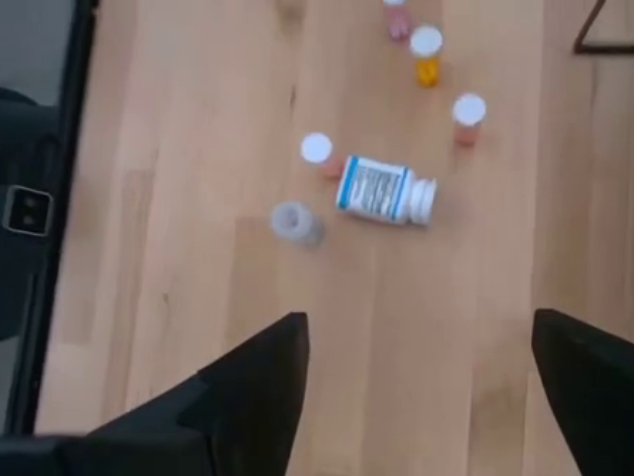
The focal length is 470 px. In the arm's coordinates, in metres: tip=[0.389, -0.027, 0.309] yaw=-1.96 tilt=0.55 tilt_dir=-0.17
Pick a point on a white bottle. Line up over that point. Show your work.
White bottle: pixel (388, 197)
Going straight down, the gripper lands at: (438, 338)
Gap right in the image ~ -0.040 m
Gap up in the image ~ 0.118 m
Image right, in the arm's axes = (cos(yaw), sin(yaw)) = (cos(-1.96), sin(-1.96)) = (-0.379, -0.925)
Image up, in the arm's axes = (-sin(yaw), cos(yaw)) = (0.925, -0.379)
Move = gap right * image right + gap up * image up = -0.040 * (-0.379, -0.925) + 0.118 * (0.925, -0.379) = (0.124, -0.008) m
Goal = tip + move = (0.389, -0.027) + (0.124, -0.008) = (0.513, -0.035) m
Distance to move = sqrt(0.124**2 + (-0.008)**2) = 0.124 m
Lined up already (within 0.02 m)? 0.124 >= 0.02, so no
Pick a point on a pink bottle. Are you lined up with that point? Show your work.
Pink bottle: pixel (398, 33)
Going straight down, the gripper lands at: (438, 338)
Gap right in the image ~ -0.033 m
Gap up in the image ~ 0.290 m
Image right, in the arm's axes = (cos(yaw), sin(yaw)) = (cos(-1.96), sin(-1.96)) = (-0.379, -0.925)
Image up, in the arm's axes = (-sin(yaw), cos(yaw)) = (0.925, -0.379)
Move = gap right * image right + gap up * image up = -0.033 * (-0.379, -0.925) + 0.290 * (0.925, -0.379) = (0.281, -0.079) m
Goal = tip + move = (0.389, -0.027) + (0.281, -0.079) = (0.670, -0.106) m
Distance to move = sqrt(0.281**2 + (-0.079)**2) = 0.292 m
Lined up (within 0.02 m)? 0.292 >= 0.02, so no
